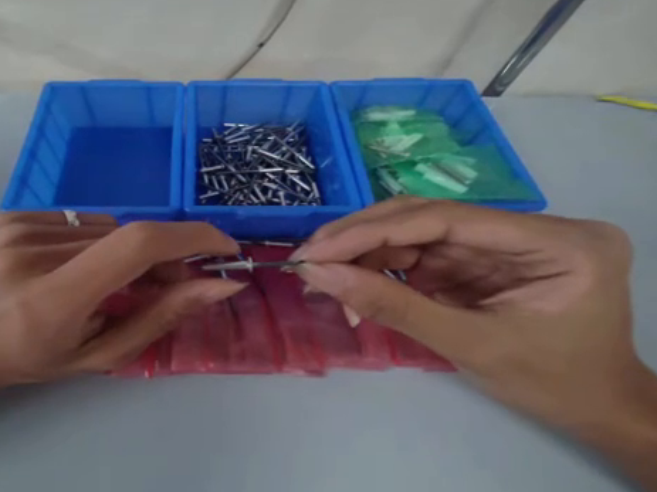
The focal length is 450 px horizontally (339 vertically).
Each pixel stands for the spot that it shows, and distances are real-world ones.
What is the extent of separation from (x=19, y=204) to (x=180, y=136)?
0.358 ft

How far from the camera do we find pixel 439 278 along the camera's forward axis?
0.205m

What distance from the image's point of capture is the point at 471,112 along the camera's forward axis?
1.107ft

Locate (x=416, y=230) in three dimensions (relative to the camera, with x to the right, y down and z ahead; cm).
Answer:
(2.6, -0.7, 15.6)

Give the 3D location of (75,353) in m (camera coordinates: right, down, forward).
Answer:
(-0.087, 0.051, 0.142)

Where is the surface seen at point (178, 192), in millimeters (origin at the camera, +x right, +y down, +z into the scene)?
(-80, -39, 235)

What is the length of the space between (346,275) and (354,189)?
4.70 inches

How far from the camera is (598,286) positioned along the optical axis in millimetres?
161

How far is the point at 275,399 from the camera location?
8.53 inches

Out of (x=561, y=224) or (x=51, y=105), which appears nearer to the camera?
(x=561, y=224)

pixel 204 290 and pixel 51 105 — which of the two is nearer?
pixel 204 290

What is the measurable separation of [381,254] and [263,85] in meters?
0.198

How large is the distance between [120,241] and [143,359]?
11.8cm

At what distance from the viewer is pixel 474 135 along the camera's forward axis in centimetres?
33.1

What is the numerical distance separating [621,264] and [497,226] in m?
0.038

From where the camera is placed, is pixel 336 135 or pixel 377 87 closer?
pixel 336 135

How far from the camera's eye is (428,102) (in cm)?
35.1

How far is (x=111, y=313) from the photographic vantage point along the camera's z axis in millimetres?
156

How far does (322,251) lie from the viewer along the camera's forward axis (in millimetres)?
157

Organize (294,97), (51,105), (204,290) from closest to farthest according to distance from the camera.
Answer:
(204,290), (51,105), (294,97)

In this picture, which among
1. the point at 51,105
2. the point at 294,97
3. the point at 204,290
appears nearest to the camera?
the point at 204,290

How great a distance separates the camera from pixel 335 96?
12.36 inches

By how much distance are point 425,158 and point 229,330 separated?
0.578 feet
